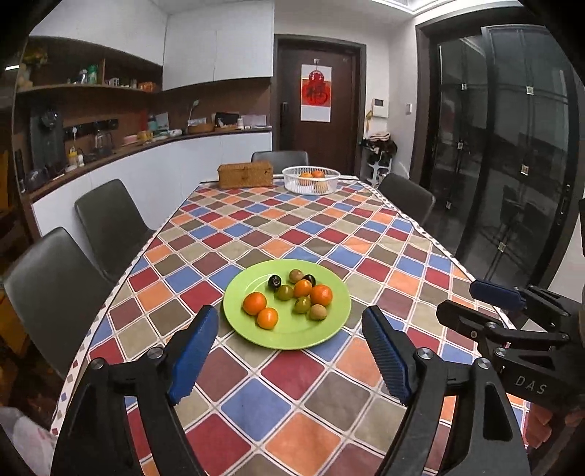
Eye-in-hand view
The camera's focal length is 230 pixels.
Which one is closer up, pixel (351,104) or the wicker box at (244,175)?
Pretty sure it's the wicker box at (244,175).
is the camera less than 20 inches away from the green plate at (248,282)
yes
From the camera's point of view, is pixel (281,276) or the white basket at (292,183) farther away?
The white basket at (292,183) is further.
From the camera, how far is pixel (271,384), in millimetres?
Looks like 262 millimetres.
